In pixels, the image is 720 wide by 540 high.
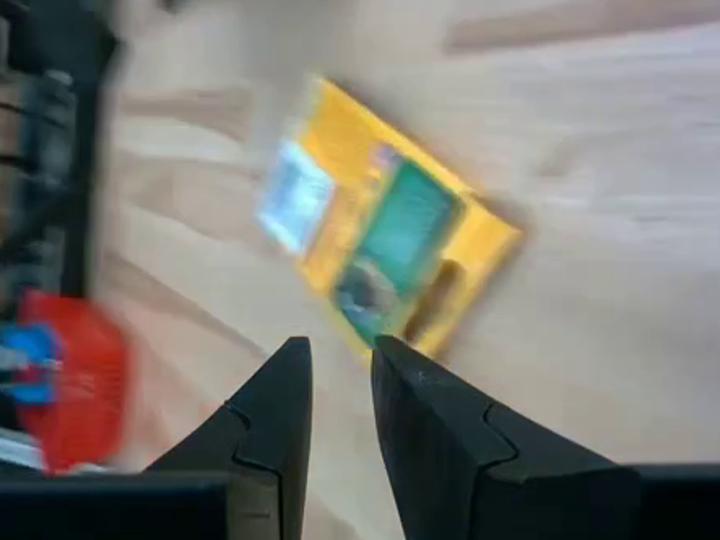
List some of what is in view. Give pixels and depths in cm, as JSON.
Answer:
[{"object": "red tray", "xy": [75, 376], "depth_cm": 36.1}]

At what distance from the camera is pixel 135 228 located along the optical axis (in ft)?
1.344

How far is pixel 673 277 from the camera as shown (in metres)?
0.128

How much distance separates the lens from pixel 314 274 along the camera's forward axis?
213mm

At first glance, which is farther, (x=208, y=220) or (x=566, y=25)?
(x=208, y=220)

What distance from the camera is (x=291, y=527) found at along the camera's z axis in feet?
0.230

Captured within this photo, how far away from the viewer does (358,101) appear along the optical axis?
0.211m

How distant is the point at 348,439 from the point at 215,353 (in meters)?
0.120

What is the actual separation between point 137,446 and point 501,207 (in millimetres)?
349

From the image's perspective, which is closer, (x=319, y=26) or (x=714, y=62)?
(x=714, y=62)

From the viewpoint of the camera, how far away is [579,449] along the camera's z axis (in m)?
0.067

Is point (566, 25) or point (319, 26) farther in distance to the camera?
point (319, 26)

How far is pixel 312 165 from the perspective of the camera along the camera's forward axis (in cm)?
21.5

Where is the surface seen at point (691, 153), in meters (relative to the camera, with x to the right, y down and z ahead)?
(0.073, -0.026, 0.126)

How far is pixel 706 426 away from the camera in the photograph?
0.401ft

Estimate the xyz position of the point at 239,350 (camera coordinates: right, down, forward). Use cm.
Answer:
(-6.4, 4.3, 27.6)

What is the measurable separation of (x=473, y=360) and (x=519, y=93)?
8.0cm

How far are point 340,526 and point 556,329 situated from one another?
124mm
